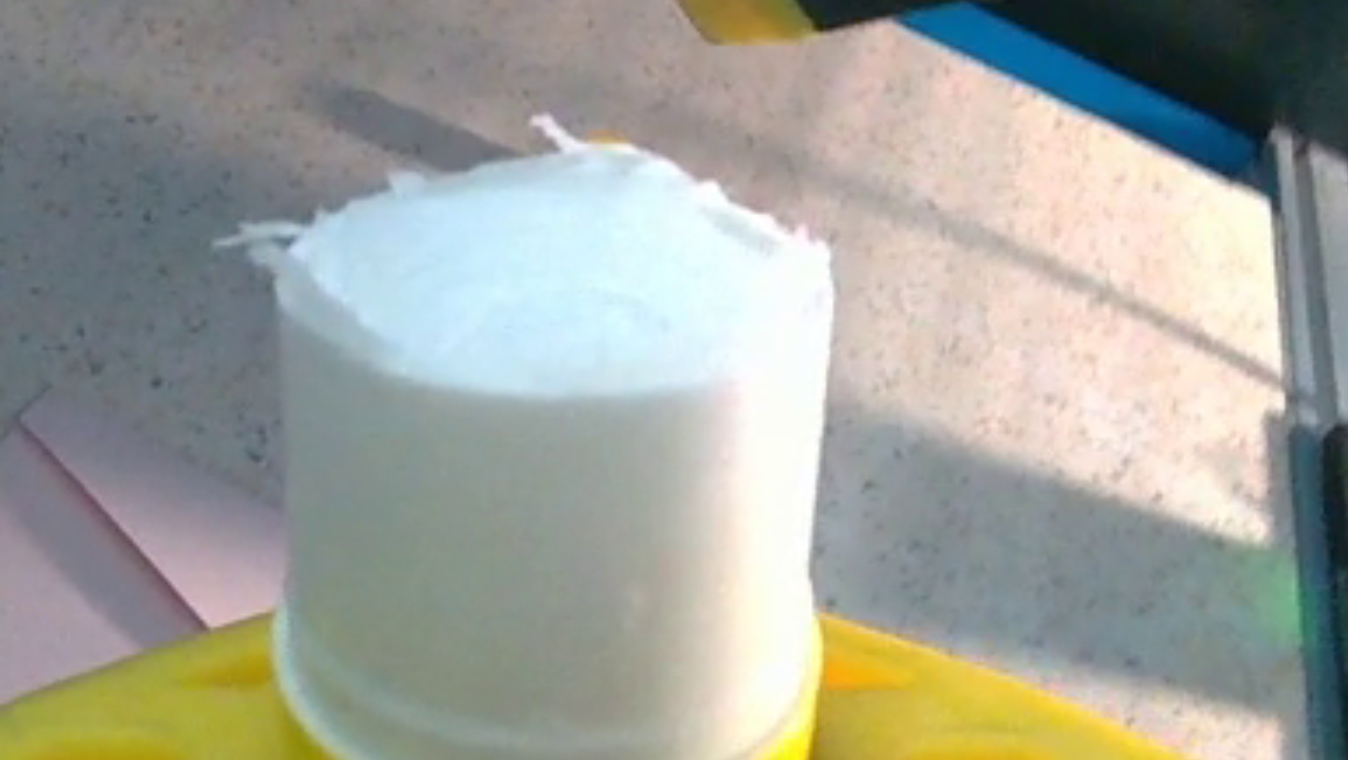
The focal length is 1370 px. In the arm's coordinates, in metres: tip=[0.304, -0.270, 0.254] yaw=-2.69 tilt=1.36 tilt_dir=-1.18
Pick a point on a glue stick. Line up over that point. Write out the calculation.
Glue stick: pixel (554, 362)
Going straight down, the gripper lands: below the image
Gap right in the image ≈ -0.014 m
Gap up in the image ≈ -0.018 m, ignoring height (the point only appears above the landing spot because of the viewpoint)
Image right, in the arm's axes = (cos(yaw), sin(yaw)) = (cos(-2.69), sin(-2.69)) = (-0.900, -0.436)
Image up, in the arm's axes = (-sin(yaw), cos(yaw)) = (0.436, -0.900)
Move = gap right × image right + gap up × image up = -0.014 × (-0.900, -0.436) + (-0.018) × (0.436, -0.900) = (0.005, 0.022) m
Goal = tip + move = (0.304, -0.270) + (0.005, 0.022) = (0.309, -0.248) m
Distance to move = √(0.005² + 0.022²) = 0.023 m
Lined up before moving (within 0.02 m)? 0.023 ≥ 0.02, so no
